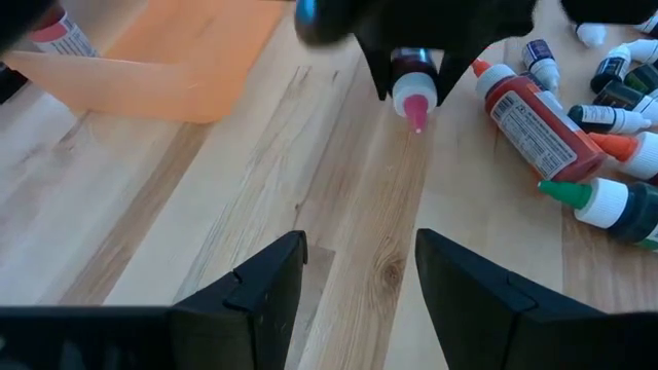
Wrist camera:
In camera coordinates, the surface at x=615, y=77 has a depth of 10 inches.
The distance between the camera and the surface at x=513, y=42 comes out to 12 inches.
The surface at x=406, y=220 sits 9 inches from the camera.
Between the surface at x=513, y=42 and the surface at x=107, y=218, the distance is 14 inches.
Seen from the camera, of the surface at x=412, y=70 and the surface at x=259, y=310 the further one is the surface at x=412, y=70.
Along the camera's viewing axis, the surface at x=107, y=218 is 9 inches out.
